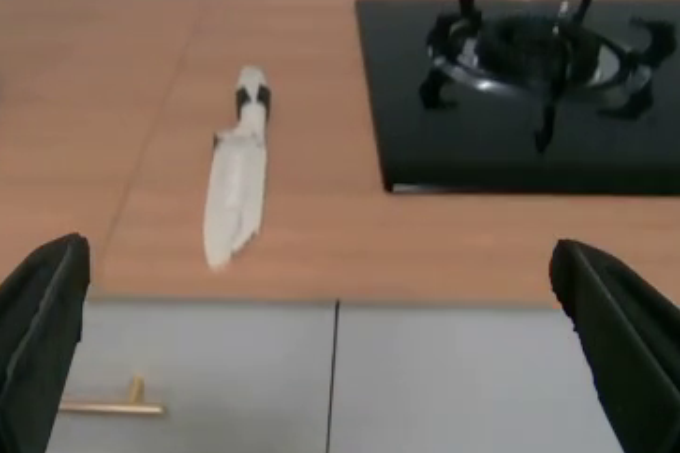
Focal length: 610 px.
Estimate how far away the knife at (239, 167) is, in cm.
45.2
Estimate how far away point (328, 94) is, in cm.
56.0
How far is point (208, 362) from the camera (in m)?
0.474
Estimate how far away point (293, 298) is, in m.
0.394
